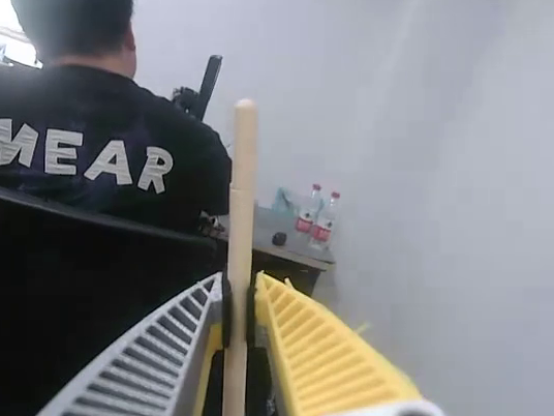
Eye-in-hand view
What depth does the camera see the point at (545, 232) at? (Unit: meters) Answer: Relative to the camera, the point at (545, 232) sits at a depth of 0.917 meters.
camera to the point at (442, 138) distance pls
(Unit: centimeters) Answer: From the viewpoint of this photo, the point at (442, 138) is 134.9 centimeters away.
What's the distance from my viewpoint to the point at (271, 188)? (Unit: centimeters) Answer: The point at (271, 188) appears at a camera distance of 190.9 centimeters.
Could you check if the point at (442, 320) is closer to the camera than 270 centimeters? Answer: yes
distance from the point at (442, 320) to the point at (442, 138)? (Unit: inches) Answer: The point at (442, 320) and the point at (442, 138) are 20.4 inches apart.
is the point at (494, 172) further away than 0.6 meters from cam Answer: yes
